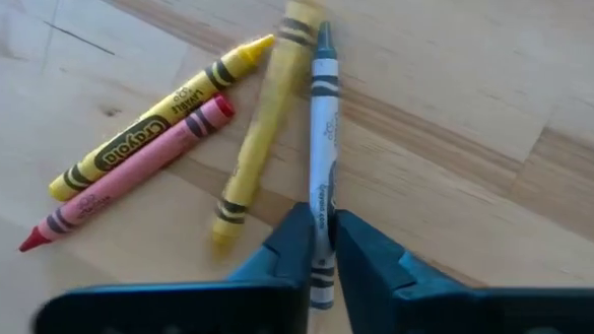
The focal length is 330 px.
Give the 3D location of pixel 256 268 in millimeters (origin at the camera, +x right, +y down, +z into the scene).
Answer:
(-8, 20, 66)

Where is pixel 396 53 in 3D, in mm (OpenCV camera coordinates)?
(28, -32, 92)

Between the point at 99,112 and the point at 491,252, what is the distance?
12.4 cm

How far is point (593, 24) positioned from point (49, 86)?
157mm

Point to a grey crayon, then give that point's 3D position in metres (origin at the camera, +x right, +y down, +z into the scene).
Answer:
(322, 134), at (0.007, -0.009, 0.096)

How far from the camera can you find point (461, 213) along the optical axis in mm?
96

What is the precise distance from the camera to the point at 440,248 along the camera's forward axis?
9.7cm

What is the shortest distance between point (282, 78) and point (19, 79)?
80 mm

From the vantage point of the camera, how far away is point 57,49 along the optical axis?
9.7cm

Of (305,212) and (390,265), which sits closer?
(390,265)

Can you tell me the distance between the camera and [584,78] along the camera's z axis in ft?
0.29

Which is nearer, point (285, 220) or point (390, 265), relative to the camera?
point (390, 265)

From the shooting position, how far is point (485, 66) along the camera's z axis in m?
0.09

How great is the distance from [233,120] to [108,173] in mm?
42

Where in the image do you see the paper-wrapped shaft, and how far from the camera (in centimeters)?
(320,189), 9.8 centimeters

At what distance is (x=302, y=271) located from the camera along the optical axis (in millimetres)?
65

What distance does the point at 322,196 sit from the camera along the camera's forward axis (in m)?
0.10

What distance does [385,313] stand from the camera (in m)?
0.06
